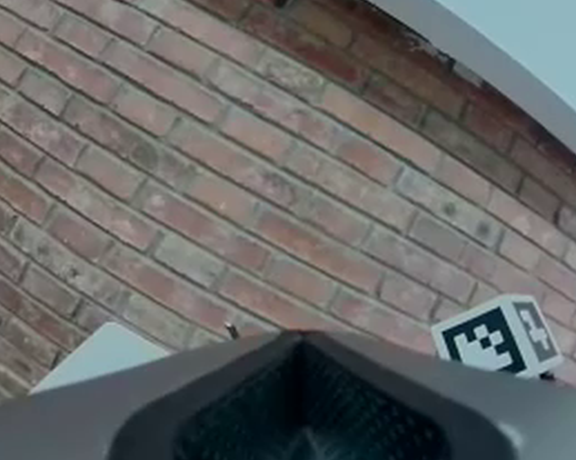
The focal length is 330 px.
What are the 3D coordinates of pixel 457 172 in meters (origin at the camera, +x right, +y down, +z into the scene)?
(0.300, -0.097, 0.550)

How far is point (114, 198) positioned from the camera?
51.1 centimetres

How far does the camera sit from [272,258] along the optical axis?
54.3cm

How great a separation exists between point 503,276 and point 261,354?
647 millimetres

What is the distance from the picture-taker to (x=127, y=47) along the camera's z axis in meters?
0.480

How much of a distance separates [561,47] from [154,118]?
67.7cm

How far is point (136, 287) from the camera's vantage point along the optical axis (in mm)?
532

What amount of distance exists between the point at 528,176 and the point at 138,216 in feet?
2.334

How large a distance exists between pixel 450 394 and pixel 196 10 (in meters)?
0.606

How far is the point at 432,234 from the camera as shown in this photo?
0.560 m

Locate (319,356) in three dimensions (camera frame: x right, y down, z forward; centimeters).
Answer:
(0.9, 3.8, 10.1)

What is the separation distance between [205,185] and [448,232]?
42.2 cm

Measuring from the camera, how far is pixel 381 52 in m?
0.512

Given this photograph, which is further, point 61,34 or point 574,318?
point 574,318

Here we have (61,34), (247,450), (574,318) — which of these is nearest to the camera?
(247,450)

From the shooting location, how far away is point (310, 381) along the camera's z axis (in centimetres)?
10.6

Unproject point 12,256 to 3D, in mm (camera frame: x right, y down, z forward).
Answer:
(-481, 62, 508)

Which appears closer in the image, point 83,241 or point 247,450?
point 247,450

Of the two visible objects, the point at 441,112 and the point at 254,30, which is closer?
the point at 254,30

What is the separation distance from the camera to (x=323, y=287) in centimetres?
55.6

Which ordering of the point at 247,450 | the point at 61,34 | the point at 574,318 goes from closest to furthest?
the point at 247,450 < the point at 61,34 < the point at 574,318

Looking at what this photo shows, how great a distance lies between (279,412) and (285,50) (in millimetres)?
532

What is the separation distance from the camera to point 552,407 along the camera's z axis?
0.057 metres
